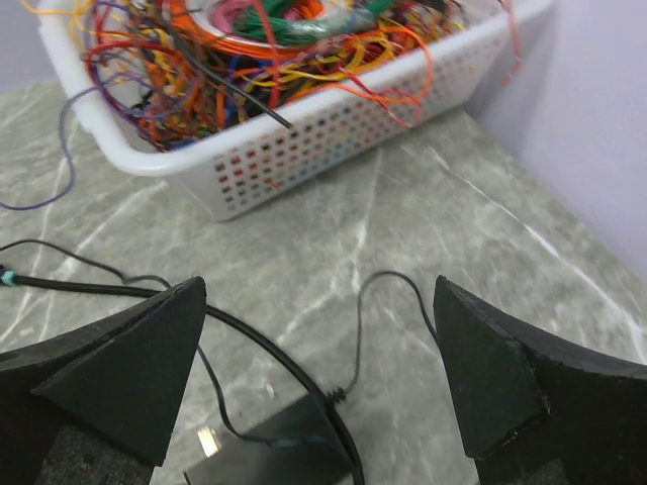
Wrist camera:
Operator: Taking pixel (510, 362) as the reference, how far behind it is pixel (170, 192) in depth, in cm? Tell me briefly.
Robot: Roughly 25.4 cm farther from the camera.
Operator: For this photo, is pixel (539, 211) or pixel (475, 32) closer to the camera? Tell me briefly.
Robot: Pixel (475, 32) is nearer.
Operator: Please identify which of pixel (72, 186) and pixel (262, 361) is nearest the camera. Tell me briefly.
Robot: Pixel (262, 361) sits closer.
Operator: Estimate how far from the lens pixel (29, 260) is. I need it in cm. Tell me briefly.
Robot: Looks like 30.2 cm.
